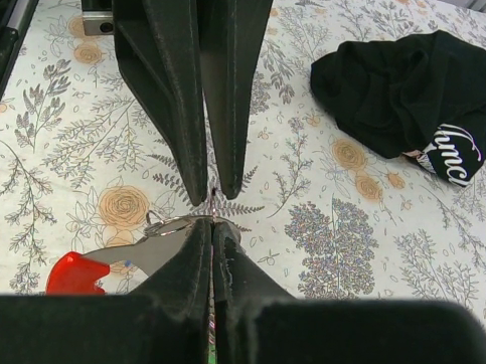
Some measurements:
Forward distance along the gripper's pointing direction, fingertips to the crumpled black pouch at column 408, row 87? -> 24.2 cm
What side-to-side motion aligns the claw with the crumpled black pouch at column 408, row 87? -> right 19.2 cm
